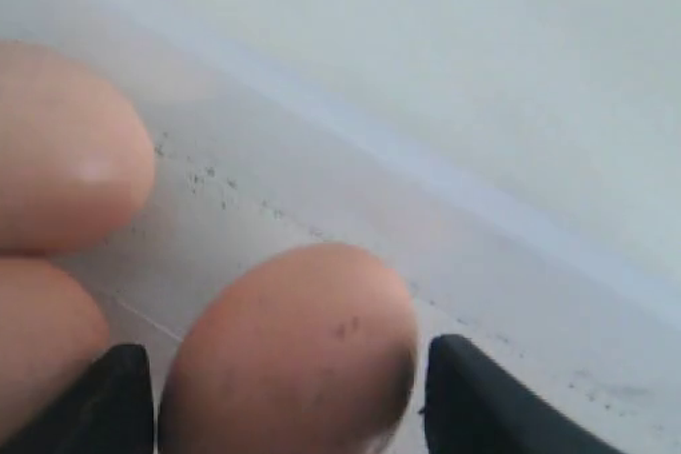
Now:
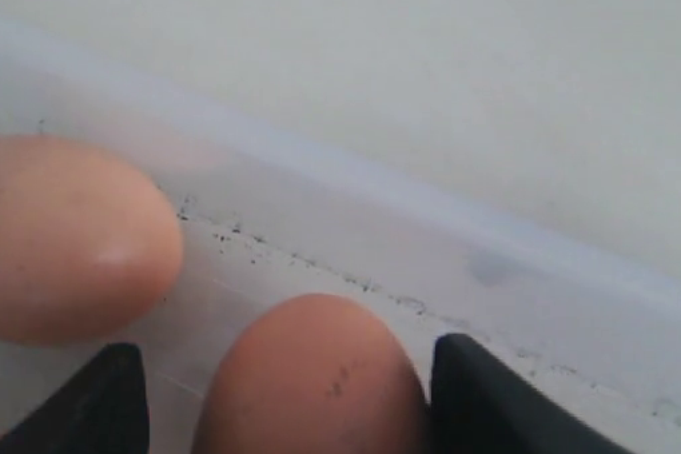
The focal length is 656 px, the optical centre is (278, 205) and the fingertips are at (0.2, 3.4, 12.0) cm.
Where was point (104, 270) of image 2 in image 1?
[78, 190]
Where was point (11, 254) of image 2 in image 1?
out of view
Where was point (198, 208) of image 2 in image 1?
[175, 145]
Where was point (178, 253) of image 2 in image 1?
[150, 186]
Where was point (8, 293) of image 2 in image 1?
out of view
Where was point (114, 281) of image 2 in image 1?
[86, 202]
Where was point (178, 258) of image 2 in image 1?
[149, 191]
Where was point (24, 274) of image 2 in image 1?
out of view
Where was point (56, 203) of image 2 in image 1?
[36, 115]
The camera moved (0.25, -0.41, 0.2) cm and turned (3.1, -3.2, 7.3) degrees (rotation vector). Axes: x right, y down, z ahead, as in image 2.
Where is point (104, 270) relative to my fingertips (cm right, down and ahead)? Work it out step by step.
Same point in image 1: (78, 190)
Lens distortion: small
Corrected for the turn = (78, 190) rotated by (-3.1, 3.2, -7.3) degrees = (119, 248)
Shift in y = 248 − 270 = -22 px
Pixels from centre = 248 − 205 = 43 px
Depth = (focal length × move down − pixels from centre × move ahead) ÷ shift = (656 × (-0.41) − 43 × 0.2) ÷ (-22) = (-268.96 − 8.6) ÷ (-22) = -277.56 ÷ (-22) = 12.6 cm
Right of the camera = (x − centre x) × depth ÷ focal length = (104 − 278) × 12.6 ÷ 656 = -3.3 cm
Down from the camera = (y − centre y) × depth ÷ focal length = (270 − 205) × 12.6 ÷ 656 = 1.2 cm
Offset = (right, down, depth) − fingertips = (-3.3, 1.2, 12.6) − (0.2, 3.4, 12.0) = (-3.5, -2.2, 0.6) cm
Between the fingers? maybe
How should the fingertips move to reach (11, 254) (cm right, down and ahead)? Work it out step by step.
Same point in image 1: out of view, so can't triangulate
Depth by eye ≈ 12.1 cm
Right of the camera = (x − centre x) × depth ÷ focal length = (11 − 278) × 12.1 ÷ 656 = -4.9 cm
Down from the camera = (y − centre y) × depth ÷ focal length = (254 − 205) × 12.1 ÷ 656 = 0.9 cm
Offset = (right, down, depth) − fingertips = (-4.9, 0.9, 12.1) − (0.2, 3.4, 12.0) = (-5.1, -2.5, 0.1) cm
Between the fingers? no
